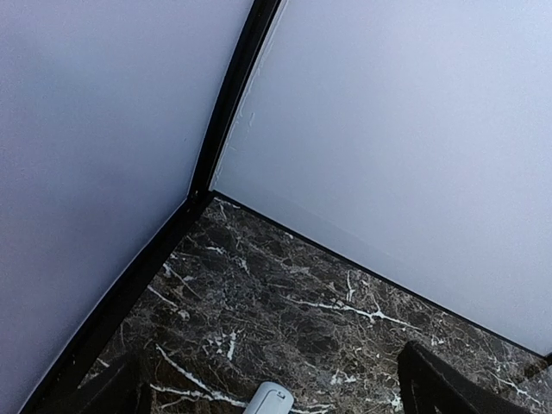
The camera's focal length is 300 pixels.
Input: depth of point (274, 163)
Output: 20.0 inches
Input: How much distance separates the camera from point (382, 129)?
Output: 16.7 inches
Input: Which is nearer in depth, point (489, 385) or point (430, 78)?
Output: point (430, 78)
